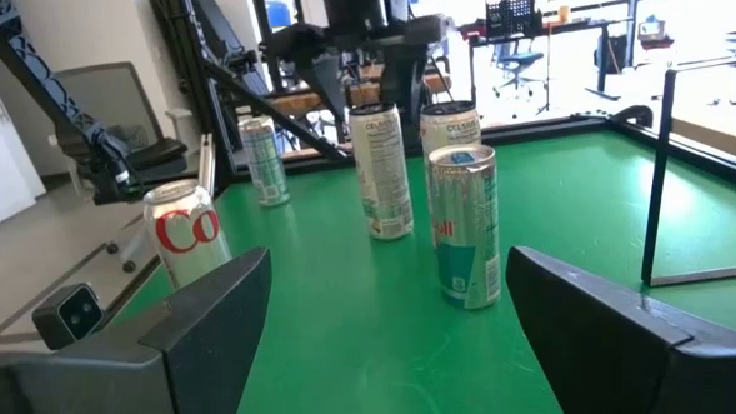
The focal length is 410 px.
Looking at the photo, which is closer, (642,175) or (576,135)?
(642,175)

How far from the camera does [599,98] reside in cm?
342.8

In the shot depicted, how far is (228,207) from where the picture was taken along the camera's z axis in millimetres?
688

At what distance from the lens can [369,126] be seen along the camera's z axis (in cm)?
43.4

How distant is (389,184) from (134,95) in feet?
8.08

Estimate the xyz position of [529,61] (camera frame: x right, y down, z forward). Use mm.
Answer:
(1351, -1217, 3403)

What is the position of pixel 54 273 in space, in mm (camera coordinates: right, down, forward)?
(-1760, 372, 2228)

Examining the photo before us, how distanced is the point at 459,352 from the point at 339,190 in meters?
0.41

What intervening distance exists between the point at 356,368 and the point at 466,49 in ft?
11.50

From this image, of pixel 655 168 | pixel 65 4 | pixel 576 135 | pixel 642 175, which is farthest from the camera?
pixel 65 4

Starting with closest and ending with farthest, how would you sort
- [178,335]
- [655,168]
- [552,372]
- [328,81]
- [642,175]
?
[178,335], [552,372], [655,168], [328,81], [642,175]

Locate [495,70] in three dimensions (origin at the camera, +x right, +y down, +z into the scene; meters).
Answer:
(1.088, -1.166, 3.470)

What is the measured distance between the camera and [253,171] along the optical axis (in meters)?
0.65

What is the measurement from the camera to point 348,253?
49.0 cm

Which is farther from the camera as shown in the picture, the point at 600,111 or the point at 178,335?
the point at 600,111

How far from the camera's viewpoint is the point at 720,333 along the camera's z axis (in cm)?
6.3

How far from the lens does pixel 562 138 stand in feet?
2.56

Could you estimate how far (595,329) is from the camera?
7.5 centimetres

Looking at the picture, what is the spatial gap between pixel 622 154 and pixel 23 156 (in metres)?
4.52

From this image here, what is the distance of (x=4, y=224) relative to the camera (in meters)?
3.11

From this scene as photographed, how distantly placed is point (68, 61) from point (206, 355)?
13.833 ft

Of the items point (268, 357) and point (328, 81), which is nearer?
point (268, 357)

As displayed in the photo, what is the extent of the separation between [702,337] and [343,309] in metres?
0.35
